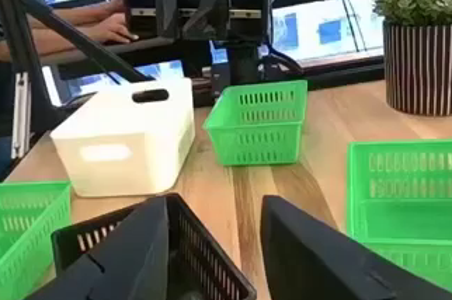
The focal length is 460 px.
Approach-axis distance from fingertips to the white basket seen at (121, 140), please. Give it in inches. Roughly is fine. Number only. 14
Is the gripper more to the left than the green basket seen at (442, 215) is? Yes
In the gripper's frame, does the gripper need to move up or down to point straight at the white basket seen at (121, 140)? down
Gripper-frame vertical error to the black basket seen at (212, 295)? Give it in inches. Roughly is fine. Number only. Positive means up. -7
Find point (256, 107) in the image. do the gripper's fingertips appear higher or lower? Lower
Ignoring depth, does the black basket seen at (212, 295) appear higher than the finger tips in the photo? No
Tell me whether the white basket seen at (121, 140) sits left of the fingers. Yes
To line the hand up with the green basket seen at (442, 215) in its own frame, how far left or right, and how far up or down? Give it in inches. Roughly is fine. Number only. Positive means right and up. 9, -5
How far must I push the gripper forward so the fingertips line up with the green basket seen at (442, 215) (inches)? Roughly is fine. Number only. 9
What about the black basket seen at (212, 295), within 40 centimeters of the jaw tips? Yes
